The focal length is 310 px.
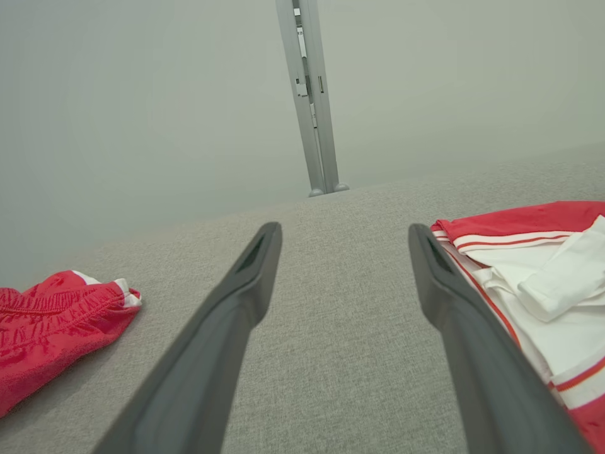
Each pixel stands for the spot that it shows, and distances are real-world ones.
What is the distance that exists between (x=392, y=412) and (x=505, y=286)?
12.0cm

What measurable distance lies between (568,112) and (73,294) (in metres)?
1.12

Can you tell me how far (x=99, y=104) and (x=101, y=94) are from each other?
22 millimetres

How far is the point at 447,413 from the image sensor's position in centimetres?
17.2

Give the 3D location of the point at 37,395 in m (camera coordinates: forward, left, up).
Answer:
(0.244, 0.198, -0.127)

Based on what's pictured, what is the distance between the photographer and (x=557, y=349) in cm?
17.2

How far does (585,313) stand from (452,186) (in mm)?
242

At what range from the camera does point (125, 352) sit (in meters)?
0.26

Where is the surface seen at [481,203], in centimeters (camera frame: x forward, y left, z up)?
(34.2, -21.2, 2.7)

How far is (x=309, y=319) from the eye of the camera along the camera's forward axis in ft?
0.82

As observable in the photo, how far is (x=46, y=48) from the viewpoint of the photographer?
58.2cm

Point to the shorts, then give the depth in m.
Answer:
[14,341], 0.242 m

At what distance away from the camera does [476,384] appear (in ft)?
0.20

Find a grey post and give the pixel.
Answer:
(311, 95)

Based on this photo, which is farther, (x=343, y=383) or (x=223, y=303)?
(x=343, y=383)

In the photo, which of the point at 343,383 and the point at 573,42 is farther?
the point at 573,42

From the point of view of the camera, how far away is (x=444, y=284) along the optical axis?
0.08 metres

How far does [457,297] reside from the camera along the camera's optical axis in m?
0.08

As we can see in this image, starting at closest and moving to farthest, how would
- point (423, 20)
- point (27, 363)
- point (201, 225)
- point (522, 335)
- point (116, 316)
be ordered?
point (522, 335) < point (27, 363) < point (116, 316) < point (201, 225) < point (423, 20)
